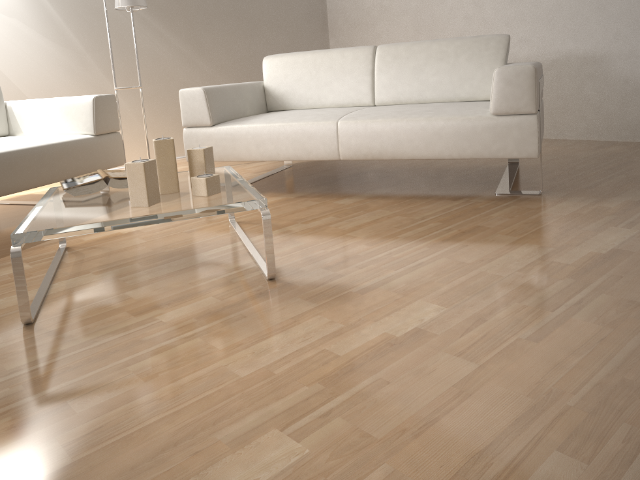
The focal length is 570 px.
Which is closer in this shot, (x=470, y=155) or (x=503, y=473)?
(x=503, y=473)

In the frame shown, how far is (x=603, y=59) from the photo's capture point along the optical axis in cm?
366

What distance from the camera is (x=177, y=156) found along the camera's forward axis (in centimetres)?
457

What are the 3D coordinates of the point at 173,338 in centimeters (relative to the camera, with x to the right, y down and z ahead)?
(-36, 24, 145)

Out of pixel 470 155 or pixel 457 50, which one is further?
pixel 457 50

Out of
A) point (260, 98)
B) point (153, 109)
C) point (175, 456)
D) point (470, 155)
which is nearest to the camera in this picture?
point (175, 456)

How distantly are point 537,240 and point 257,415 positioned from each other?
122cm

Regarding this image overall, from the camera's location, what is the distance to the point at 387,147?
2.57 m

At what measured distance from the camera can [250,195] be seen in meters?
1.79

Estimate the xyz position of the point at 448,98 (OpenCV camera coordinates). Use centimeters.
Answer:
(69, -75, 299)

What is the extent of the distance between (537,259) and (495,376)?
708mm

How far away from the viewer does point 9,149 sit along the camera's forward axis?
2.47m

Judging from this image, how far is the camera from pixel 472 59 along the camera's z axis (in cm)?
291

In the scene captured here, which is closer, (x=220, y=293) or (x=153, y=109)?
(x=220, y=293)

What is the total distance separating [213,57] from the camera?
4.62 meters

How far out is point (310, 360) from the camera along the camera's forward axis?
1.29 m

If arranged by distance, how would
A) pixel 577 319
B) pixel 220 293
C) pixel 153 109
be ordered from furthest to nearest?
pixel 153 109 > pixel 220 293 > pixel 577 319

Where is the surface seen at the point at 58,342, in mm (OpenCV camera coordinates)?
(-650, 251, 1478)

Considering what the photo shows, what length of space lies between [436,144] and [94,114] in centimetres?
172

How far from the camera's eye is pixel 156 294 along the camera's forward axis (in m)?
1.74

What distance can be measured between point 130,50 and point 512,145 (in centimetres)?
303

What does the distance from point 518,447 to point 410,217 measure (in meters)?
1.43

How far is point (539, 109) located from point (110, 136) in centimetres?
215
